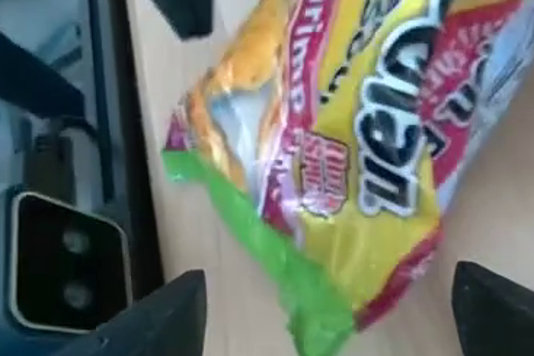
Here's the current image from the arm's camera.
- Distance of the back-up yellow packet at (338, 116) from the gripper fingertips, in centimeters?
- roughly 4.0 centimeters
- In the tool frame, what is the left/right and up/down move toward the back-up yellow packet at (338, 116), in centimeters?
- right: 0.2 centimeters, up: 3.9 centimeters
